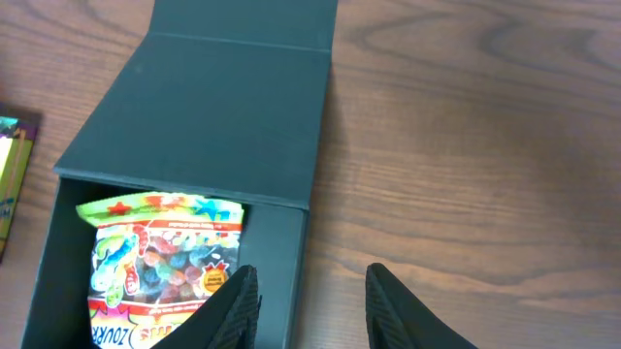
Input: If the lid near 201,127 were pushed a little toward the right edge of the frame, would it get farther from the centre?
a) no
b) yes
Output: a
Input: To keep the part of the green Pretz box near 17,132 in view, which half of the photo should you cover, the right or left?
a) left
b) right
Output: b
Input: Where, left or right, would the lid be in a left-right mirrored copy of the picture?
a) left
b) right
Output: b
